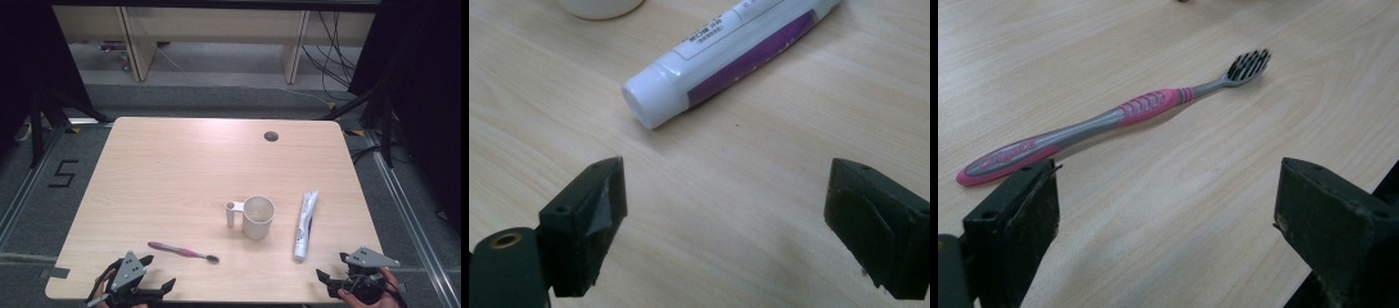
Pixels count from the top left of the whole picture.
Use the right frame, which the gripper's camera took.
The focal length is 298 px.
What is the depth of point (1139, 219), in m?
0.134
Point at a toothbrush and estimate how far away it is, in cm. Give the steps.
Position in the image: (1113, 119)
Edge pixels: (958, 179), (1269, 59)
Size in the image = sqrt((1269 - 958)^2 + (179 - 59)^2) = 333 px
True size: about 19.1 cm
Distance from the camera = focal length * true size / size in the image = 298 * 19.1 / 333 = 17.1 cm
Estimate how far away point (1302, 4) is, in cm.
25.2
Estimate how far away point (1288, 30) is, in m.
0.227
